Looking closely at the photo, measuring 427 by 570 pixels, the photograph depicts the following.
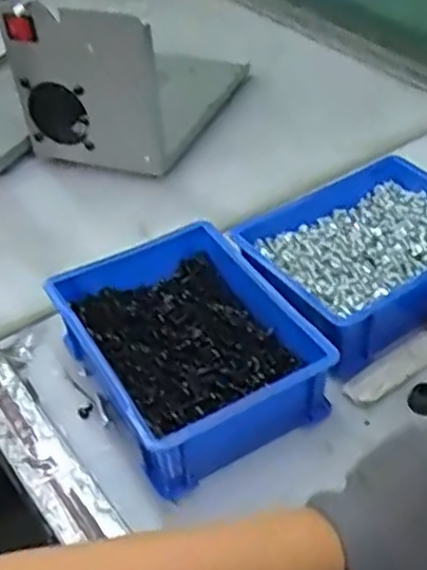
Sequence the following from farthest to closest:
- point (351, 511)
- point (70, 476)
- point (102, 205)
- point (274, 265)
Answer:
point (102, 205) > point (274, 265) > point (70, 476) > point (351, 511)

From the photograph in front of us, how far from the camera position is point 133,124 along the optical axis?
76.8cm

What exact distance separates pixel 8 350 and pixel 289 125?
45.3 centimetres

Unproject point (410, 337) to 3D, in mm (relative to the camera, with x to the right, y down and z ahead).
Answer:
(158, 42, 572)

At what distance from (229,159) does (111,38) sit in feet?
0.62

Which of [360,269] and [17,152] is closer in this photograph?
[360,269]

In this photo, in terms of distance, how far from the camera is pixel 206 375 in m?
0.54

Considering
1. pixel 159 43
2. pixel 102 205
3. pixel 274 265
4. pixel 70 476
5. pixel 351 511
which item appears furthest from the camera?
pixel 159 43

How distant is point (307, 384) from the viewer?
0.49 m

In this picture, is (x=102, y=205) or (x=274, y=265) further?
(x=102, y=205)

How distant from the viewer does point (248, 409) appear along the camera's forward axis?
46.8cm

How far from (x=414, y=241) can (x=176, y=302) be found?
212mm

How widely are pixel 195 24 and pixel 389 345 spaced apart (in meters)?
0.73

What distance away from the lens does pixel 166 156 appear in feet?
2.58

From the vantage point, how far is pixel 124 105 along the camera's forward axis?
752 mm

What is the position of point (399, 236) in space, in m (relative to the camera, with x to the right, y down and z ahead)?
(0.162, -0.042, 0.626)

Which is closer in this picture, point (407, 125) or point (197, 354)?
point (197, 354)

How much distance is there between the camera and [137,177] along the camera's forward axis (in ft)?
2.63

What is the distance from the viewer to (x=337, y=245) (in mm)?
620

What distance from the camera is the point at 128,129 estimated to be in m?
0.78

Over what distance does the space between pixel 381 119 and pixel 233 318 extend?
42.3 cm

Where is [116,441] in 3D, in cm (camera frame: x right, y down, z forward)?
(-7.0, 11.4, 53.1)

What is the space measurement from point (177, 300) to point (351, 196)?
191 millimetres
